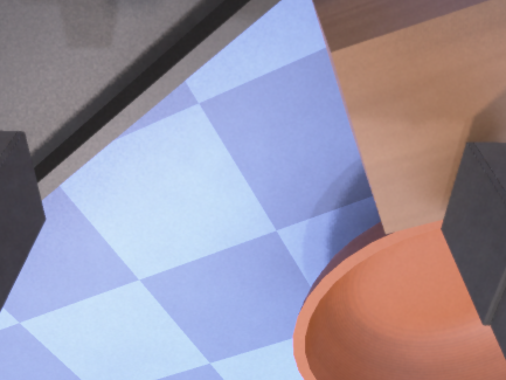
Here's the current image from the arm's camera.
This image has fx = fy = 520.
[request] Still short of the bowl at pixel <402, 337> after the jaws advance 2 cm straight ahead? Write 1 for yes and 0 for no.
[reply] 1
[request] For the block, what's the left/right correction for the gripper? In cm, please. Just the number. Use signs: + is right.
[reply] 2.9
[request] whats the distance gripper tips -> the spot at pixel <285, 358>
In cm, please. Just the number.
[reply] 10.9
